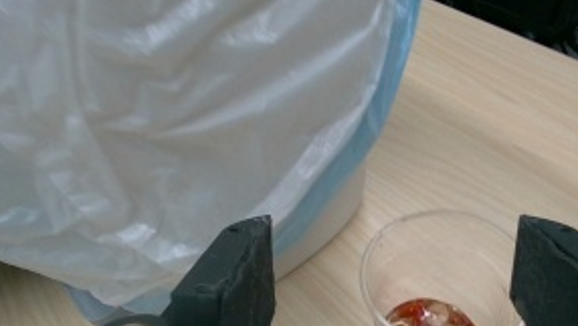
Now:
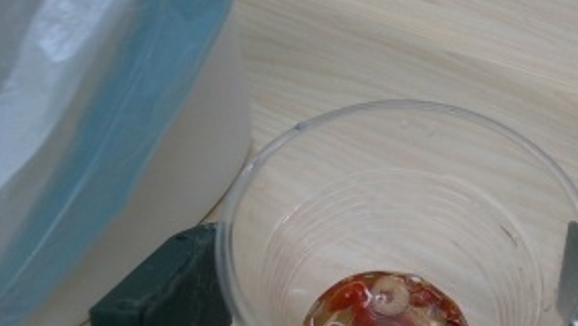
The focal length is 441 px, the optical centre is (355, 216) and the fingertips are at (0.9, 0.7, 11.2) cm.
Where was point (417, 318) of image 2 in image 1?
out of view
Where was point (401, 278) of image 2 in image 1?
[446, 306]
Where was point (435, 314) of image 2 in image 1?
out of view
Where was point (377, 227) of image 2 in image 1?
[437, 272]
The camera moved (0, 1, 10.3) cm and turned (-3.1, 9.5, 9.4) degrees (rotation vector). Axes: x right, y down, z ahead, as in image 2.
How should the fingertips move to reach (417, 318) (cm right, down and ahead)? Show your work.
Match in image 1: out of view, so can't triangulate
Estimated depth ≈ 14.2 cm
Right of the camera = (x − centre x) × depth / focal length = (417 − 355) × 14.2 / 441 = 2.0 cm
Down from the camera = (y − centre y) × depth / focal length = (318 − 216) × 14.2 / 441 = 3.3 cm
From the fingertips = (right, down, depth) − fingertips = (2.0, 3.3, 14.2) − (0.9, 0.7, 11.2) = (1.1, 2.6, 3.0) cm
Between the fingers? no
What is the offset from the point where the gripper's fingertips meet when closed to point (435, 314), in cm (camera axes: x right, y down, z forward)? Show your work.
Match in image 1: out of view, so can't triangulate
Estimated depth ≈ 14.3 cm
Right of the camera = (x − centre x) × depth / focal length = (435 − 355) × 14.3 / 441 = 2.6 cm
Down from the camera = (y − centre y) × depth / focal length = (314 − 216) × 14.3 / 441 = 3.2 cm
From the fingertips = (right, down, depth) − fingertips = (2.6, 3.2, 14.3) − (0.9, 0.7, 11.2) = (1.7, 2.5, 3.1) cm
Between the fingers? no
